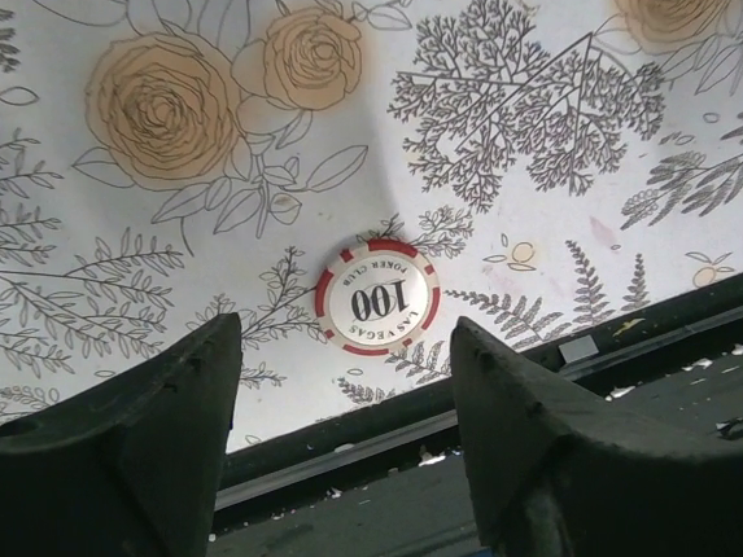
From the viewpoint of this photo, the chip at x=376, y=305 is 18.0 centimetres away.
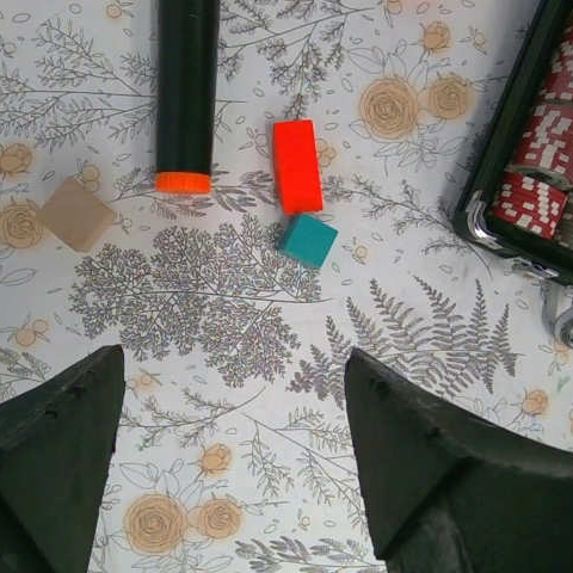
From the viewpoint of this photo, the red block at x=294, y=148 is 30.5 centimetres away.
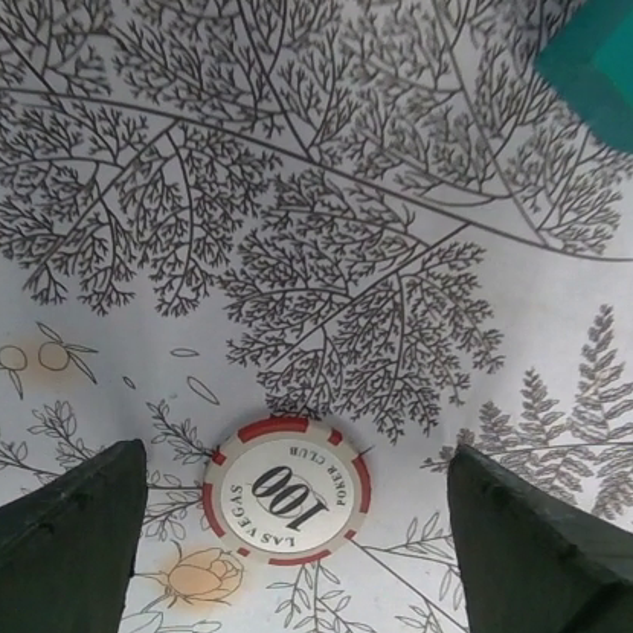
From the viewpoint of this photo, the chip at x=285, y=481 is 15.8 centimetres away.
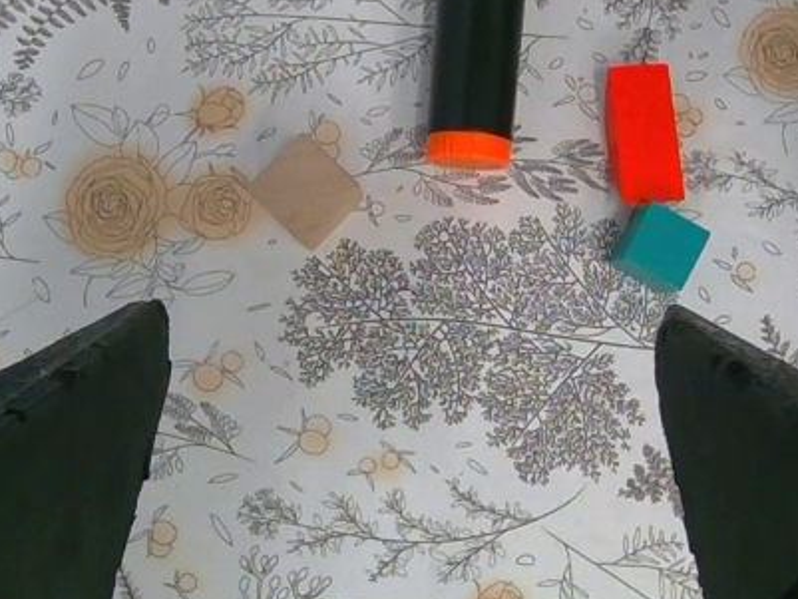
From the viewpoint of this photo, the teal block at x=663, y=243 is 31.5 centimetres away.
